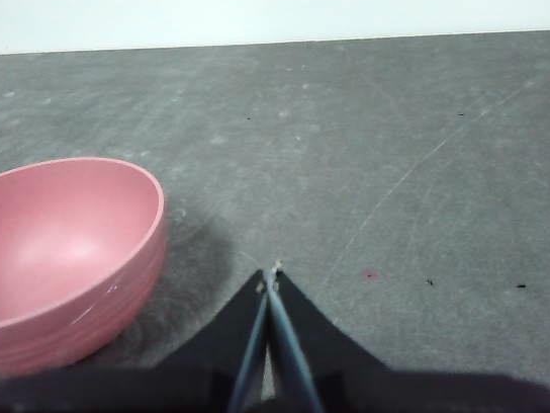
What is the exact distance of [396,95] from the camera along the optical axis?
1.719 feet

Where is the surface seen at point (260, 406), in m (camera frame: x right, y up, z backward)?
(-0.003, -0.036, -0.083)

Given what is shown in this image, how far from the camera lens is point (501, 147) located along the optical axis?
1.348 ft

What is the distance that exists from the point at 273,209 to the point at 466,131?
0.21 meters

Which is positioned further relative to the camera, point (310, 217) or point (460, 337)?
point (310, 217)

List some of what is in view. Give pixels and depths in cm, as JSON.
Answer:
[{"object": "red bowl", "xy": [43, 260], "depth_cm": 30.7}]

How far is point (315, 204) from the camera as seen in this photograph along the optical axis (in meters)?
0.36

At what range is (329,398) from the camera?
66 mm

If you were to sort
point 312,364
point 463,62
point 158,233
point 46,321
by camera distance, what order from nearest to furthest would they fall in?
point 312,364 → point 46,321 → point 158,233 → point 463,62

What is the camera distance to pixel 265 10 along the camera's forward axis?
0.71 m

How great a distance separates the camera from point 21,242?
304mm

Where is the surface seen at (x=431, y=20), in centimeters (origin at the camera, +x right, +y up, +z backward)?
(23.8, 28.3, -69.2)

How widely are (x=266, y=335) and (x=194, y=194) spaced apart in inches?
11.34

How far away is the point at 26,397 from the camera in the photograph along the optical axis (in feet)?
0.18

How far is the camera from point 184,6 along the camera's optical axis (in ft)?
2.39

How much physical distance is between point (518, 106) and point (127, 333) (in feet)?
1.41

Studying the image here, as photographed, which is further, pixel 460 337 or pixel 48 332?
pixel 460 337

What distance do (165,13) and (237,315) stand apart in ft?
2.44
